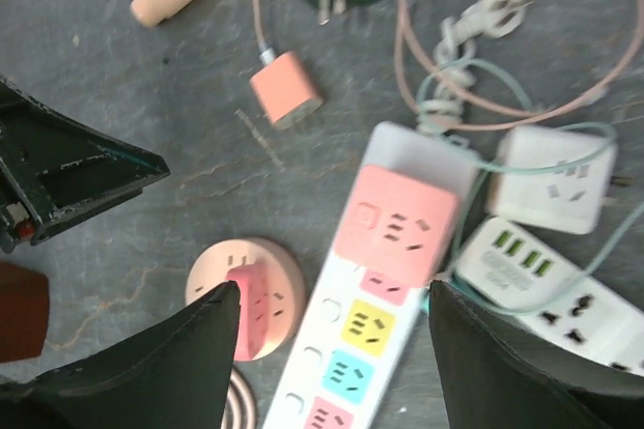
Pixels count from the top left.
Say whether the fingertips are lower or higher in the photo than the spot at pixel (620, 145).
lower
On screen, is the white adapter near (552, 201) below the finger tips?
no
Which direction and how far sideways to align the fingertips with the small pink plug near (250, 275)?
left by 6.0 cm
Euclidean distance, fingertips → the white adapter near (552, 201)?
17.4 cm
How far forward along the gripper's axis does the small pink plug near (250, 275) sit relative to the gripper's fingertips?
9.6 cm
